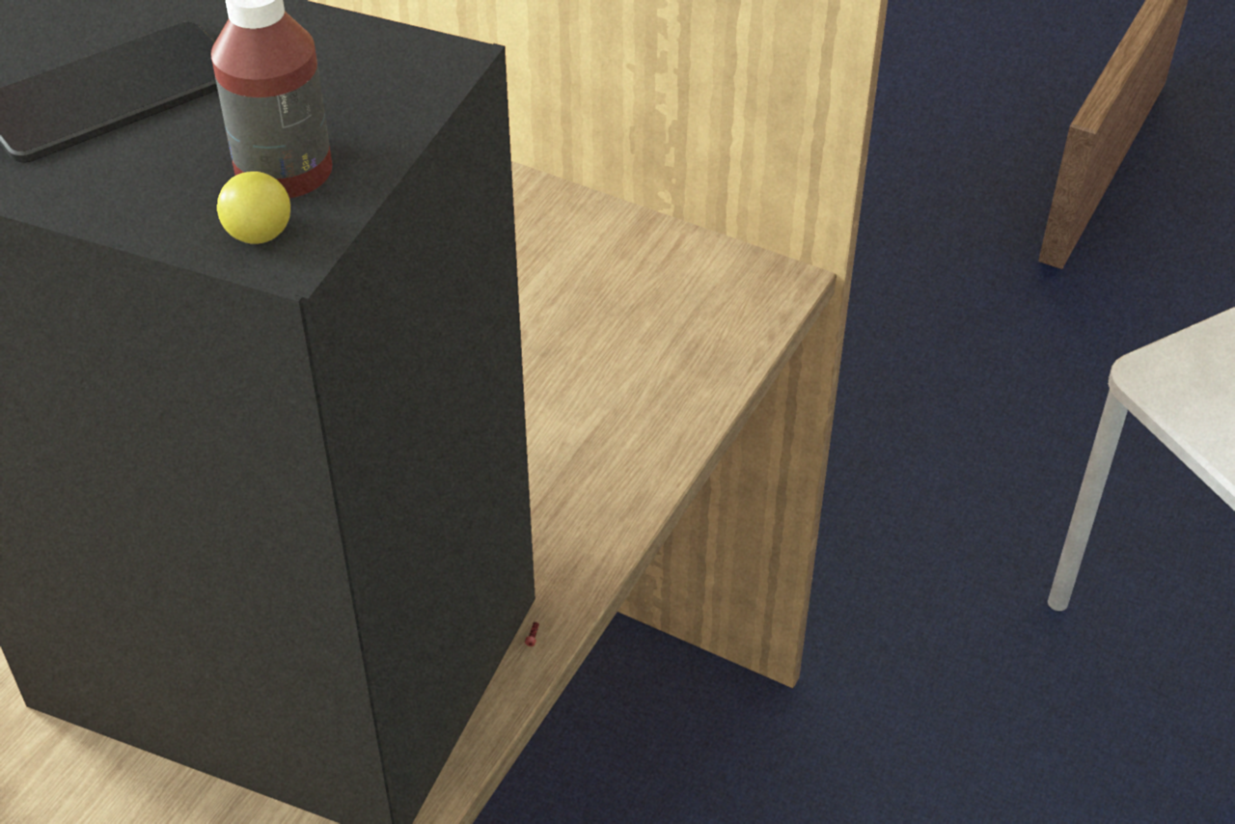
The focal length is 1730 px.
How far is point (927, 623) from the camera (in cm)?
243.6
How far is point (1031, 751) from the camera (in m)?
2.291
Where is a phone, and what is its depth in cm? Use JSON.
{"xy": [105, 91], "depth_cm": 106.3}
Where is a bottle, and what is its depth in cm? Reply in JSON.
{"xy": [272, 96], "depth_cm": 95.3}
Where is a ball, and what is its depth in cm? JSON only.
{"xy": [254, 207], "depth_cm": 94.8}
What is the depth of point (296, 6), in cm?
114.3
